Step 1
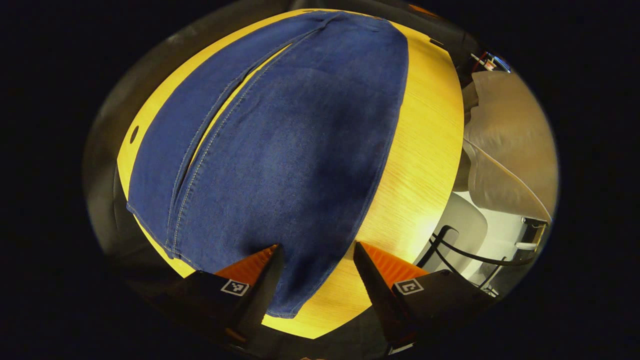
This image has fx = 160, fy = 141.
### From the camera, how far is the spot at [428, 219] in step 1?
About 14.6 centimetres.

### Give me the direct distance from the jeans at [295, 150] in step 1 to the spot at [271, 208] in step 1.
My estimate is 6.7 centimetres.

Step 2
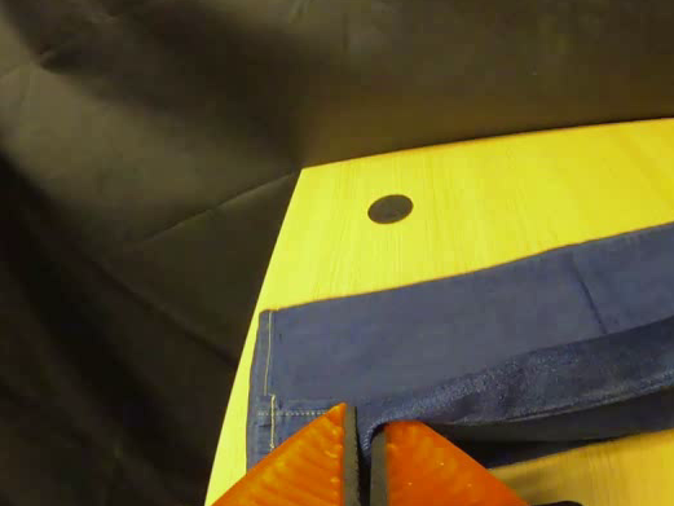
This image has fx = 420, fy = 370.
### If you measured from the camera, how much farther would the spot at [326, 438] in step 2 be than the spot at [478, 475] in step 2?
Estimated 2.6 centimetres.

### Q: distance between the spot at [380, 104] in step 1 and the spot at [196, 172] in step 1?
About 23.0 centimetres apart.

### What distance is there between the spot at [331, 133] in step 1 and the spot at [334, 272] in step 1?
That's roughly 16.3 centimetres.

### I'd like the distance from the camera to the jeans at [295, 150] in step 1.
The jeans at [295, 150] in step 1 sits about 14.8 centimetres away.

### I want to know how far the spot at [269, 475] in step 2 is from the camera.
Approximately 9.1 centimetres.

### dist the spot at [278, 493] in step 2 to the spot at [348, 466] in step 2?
2.1 centimetres or so.

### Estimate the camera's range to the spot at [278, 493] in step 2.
Maybe 8.3 centimetres.

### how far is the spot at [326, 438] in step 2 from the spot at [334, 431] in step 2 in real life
approx 0.5 centimetres

